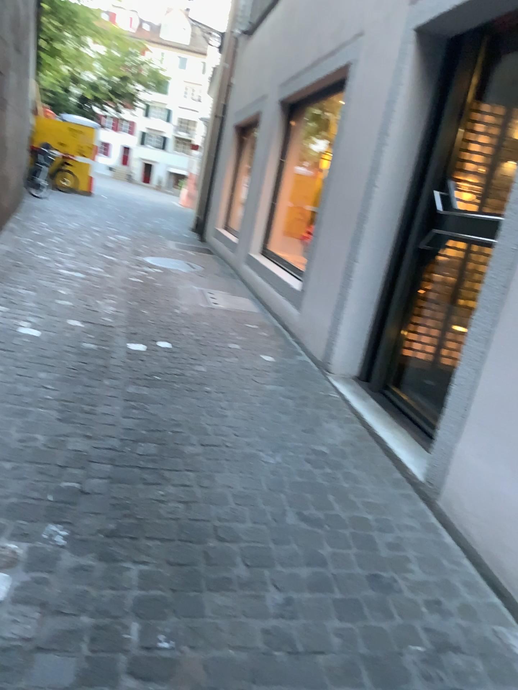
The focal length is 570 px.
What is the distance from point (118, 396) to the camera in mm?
2889

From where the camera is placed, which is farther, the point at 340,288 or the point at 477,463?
the point at 340,288

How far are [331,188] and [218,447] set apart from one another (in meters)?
2.57

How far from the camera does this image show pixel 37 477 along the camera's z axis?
6.76ft

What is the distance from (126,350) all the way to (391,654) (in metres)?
2.51

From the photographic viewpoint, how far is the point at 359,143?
383 centimetres

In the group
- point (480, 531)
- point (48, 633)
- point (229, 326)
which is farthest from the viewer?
point (229, 326)

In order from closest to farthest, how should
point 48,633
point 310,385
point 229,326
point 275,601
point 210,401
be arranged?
1. point 48,633
2. point 275,601
3. point 210,401
4. point 310,385
5. point 229,326

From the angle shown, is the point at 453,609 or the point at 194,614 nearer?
the point at 194,614

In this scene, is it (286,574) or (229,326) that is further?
(229,326)

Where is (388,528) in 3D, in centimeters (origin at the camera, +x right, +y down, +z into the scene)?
(49, 72, 214)

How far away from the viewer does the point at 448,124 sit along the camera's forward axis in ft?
10.5

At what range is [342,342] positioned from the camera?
365 cm

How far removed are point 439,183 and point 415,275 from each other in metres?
0.53

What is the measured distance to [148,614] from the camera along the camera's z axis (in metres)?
1.54

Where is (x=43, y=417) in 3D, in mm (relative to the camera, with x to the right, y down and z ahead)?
(-935, 350, 2490)

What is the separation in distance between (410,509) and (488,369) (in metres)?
0.67

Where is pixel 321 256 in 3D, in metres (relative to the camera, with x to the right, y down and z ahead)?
(0.48, -0.61, 4.32)

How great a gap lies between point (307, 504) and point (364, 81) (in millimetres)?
3000

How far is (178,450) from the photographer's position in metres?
2.45

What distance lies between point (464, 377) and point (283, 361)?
6.00 ft

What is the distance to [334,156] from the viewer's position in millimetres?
4469

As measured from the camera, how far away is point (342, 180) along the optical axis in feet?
13.5
